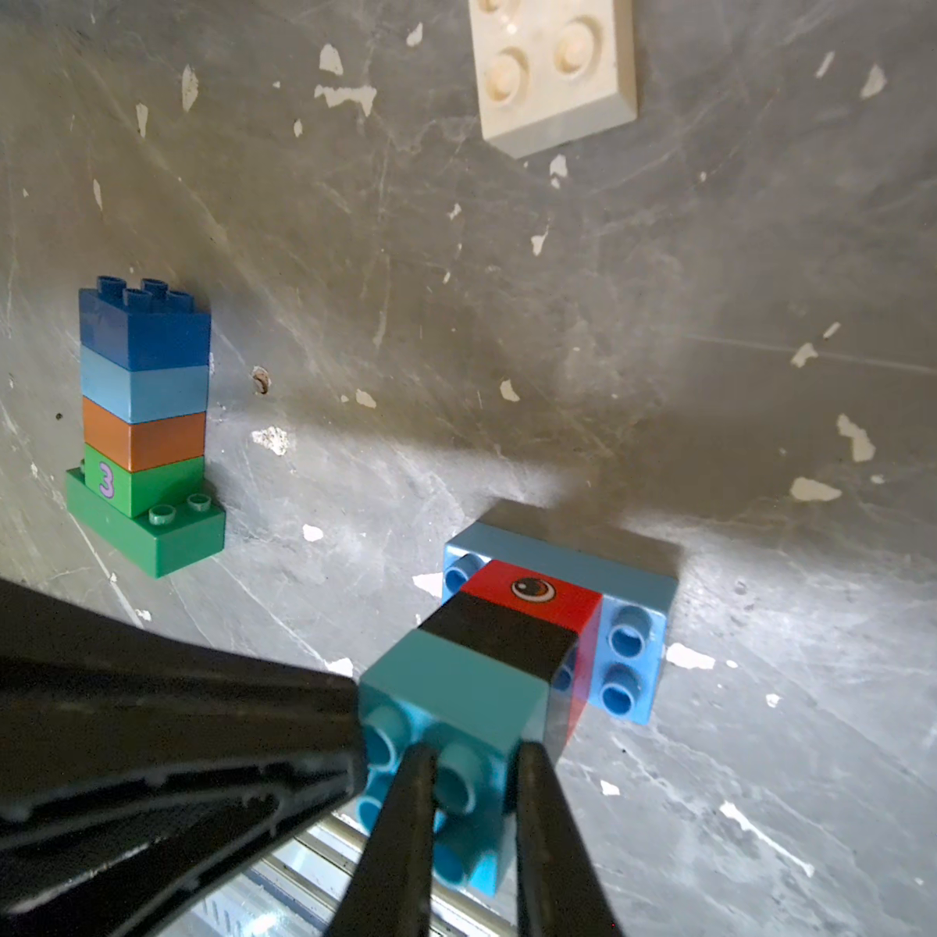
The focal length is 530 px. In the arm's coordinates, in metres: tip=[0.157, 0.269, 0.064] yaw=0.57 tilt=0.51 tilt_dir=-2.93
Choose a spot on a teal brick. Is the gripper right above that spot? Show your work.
Teal brick: pixel (454, 690)
Spot straight below the gripper: (468, 771)
Error right in the picture ≈ -0.003 m
Error up in the picture ≈ 0.015 m
Picture right, in the arm's axes = (cos(yaw), sin(yaw)) = (cos(0.57), sin(0.57)) = (0.842, 0.540)
Picture up, in the arm's axes = (-sin(yaw), cos(yaw)) = (-0.540, 0.842)
Move = error right × picture right + error up × picture up = -0.003 × (0.842, 0.540) + 0.015 × (-0.540, 0.842) = (-0.011, 0.011) m
New position = tip + move = (0.157, 0.269) + (-0.011, 0.011) = (0.146, 0.280) m
Distance to move = √((-0.011)² + 0.011²) = 0.016 m
Lined up (within 0.02 m)? 0.016 < 0.02, so yes
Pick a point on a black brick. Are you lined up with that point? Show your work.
Black brick: pixel (501, 641)
Spot straight below the gripper: (468, 771)
Error right in the picture ≈ -0.001 m
Error up in the picture ≈ 0.015 m
Picture right, in the arm's axes = (cos(yaw), sin(yaw)) = (cos(0.57), sin(0.57)) = (0.842, 0.540)
Picture up, in the arm's axes = (-sin(yaw), cos(yaw)) = (-0.540, 0.842)
Move = error right × picture right + error up × picture up = -0.001 × (0.842, 0.540) + 0.015 × (-0.540, 0.842) = (-0.009, 0.012) m
New position = tip + move = (0.157, 0.269) + (-0.009, 0.012) = (0.148, 0.281) m
Distance to move = √((-0.009)² + 0.012²) = 0.015 m
Lined up (within 0.02 m)? 0.015 < 0.02, so yes
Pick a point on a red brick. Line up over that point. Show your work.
Red brick: pixel (525, 592)
Spot straight below the gripper: (468, 771)
Error right in the picture ≈ -0.004 m
Error up in the picture ≈ 0.016 m
Picture right, in the arm's axes = (cos(yaw), sin(yaw)) = (cos(0.57), sin(0.57)) = (0.842, 0.540)
Picture up, in the arm's axes = (-sin(yaw), cos(yaw)) = (-0.540, 0.842)
Move = error right × picture right + error up × picture up = -0.004 × (0.842, 0.540) + 0.016 × (-0.540, 0.842) = (-0.012, 0.011) m
New position = tip + move = (0.157, 0.269) + (-0.012, 0.011) = (0.145, 0.280) m
Distance to move = √((-0.012)² + 0.011²) = 0.016 m
Lined up before moving (within 0.02 m)? 0.016 < 0.02, so yes
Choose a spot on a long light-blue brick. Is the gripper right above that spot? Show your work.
Long light-blue brick: pixel (632, 641)
Spot straight below the gripper: (468, 771)
Error right in the picture ≈ 0.019 m
Error up in the picture ≈ 0.003 m
Picture right, in the arm's axes = (cos(yaw), sin(yaw)) = (cos(0.57), sin(0.57)) = (0.842, 0.540)
Picture up, in the arm's axes = (-sin(yaw), cos(yaw)) = (-0.540, 0.842)
Move = error right × picture right + error up × picture up = 0.019 × (0.842, 0.540) + 0.003 × (-0.540, 0.842) = (0.014, 0.013) m
New position = tip + move = (0.157, 0.269) + (0.014, 0.013) = (0.171, 0.282) m
Distance to move = √(0.014² + 0.013²) = 0.019 m
Lined up (within 0.02 m)? 0.019 < 0.02, so yes
